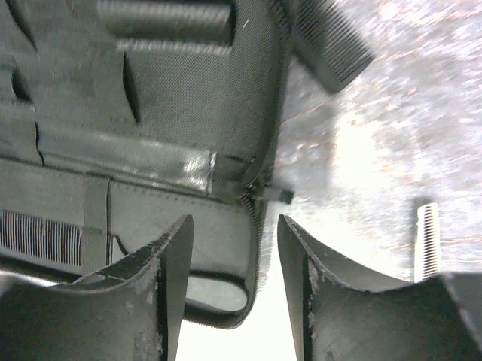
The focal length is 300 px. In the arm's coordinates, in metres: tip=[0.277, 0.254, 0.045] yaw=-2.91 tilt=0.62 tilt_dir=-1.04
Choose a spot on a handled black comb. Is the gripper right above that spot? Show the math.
Handled black comb: pixel (328, 45)
Spot straight below the gripper: (246, 202)
Gap right in the image ≈ 0.042 m
Gap up in the image ≈ 0.085 m
Image right, in the arm's axes = (cos(yaw), sin(yaw)) = (cos(-2.91), sin(-2.91)) = (-0.973, -0.230)
Image up, in the arm's axes = (-sin(yaw), cos(yaw)) = (0.230, -0.973)
Move = gap right * image right + gap up * image up = 0.042 * (-0.973, -0.230) + 0.085 * (0.230, -0.973) = (-0.021, -0.092) m
Goal = tip + move = (0.277, 0.254) + (-0.021, -0.092) = (0.256, 0.162) m
Length of the move = sqrt((-0.021)^2 + (-0.092)^2) = 0.094 m
Lined up (within 0.02 m)? 0.094 >= 0.02, so no
